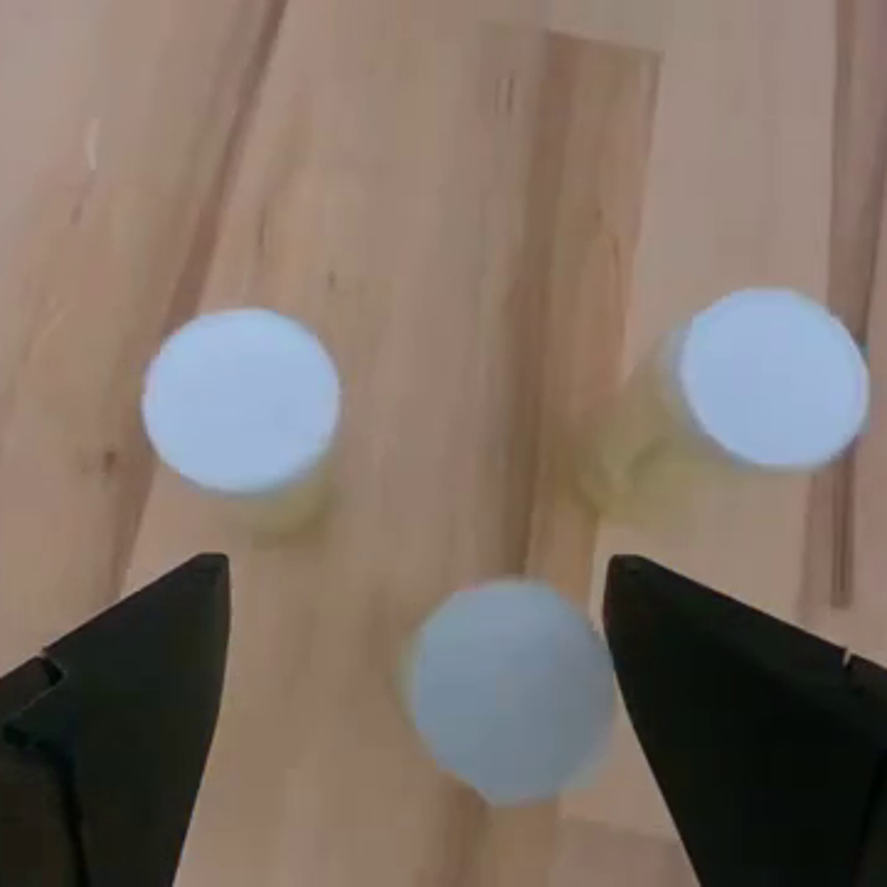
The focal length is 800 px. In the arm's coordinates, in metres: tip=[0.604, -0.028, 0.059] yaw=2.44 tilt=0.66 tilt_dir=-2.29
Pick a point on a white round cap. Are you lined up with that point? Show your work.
White round cap: pixel (513, 673)
Going straight down, the gripper lands at: (405, 619)
Error right in the image ≈ 0.009 m
Error up in the image ≈ -0.012 m
Image right, in the arm's axes = (cos(yaw), sin(yaw)) = (cos(2.44), sin(2.44)) = (-0.764, 0.645)
Image up, in the arm's axes = (-sin(yaw), cos(yaw)) = (-0.645, -0.764)
Move = error right * image right + error up * image up = 0.009 * (-0.764, 0.645) + (-0.012) * (-0.645, -0.764) = (0.001, 0.015) m
Target = tip + move = (0.604, -0.028) + (0.001, 0.015) = (0.605, -0.013) m
Distance to move = sqrt(0.001^2 + 0.015^2) = 0.015 m
Lined up (within 0.02 m)? 0.015 < 0.02, so yes
